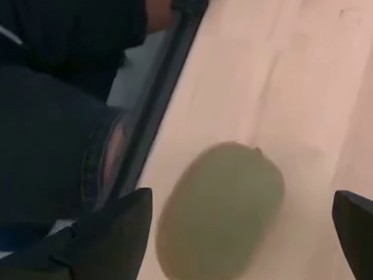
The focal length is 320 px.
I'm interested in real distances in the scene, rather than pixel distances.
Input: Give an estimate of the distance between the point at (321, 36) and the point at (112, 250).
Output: Around 6.6 inches
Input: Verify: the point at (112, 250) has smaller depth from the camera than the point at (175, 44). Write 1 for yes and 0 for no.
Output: 1
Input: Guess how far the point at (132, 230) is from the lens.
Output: Around 3.5 inches
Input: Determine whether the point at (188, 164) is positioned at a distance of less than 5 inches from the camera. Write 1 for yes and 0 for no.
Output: 0
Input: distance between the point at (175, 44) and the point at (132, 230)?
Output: Around 5.6 inches
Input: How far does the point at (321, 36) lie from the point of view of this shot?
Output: Around 7.2 inches
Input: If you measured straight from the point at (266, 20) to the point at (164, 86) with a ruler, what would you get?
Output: Around 3.0 inches
